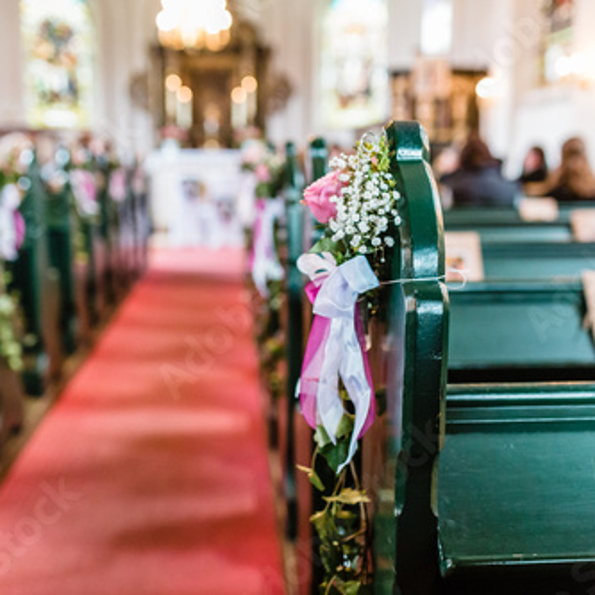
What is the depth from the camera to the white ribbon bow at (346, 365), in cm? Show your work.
Edges: (338, 264), (338, 473)
True size across the line of sight ≈ 35.9 cm
Size in the image = 473 − 264 = 209 px
Focal length ≈ 780 px
Distance = focal length × true size ÷ size in the image = 780 × 35.9 ÷ 209 = 134.0 cm
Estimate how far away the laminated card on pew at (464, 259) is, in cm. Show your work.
Edges: (464, 231), (464, 282)
True size across the line of sight ≈ 18.3 cm
Size in the image = 282 − 231 = 51 px
Distance = focal length × true size ÷ size in the image = 780 × 18.3 ÷ 51 = 279.9 cm
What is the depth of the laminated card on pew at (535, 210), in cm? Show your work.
Edges: (517, 208), (558, 208)
True size across the line of sight ≈ 20.1 cm
Size in the image = 558 − 517 = 41 px
Distance = focal length × true size ÷ size in the image = 780 × 20.1 ÷ 41 = 382.4 cm
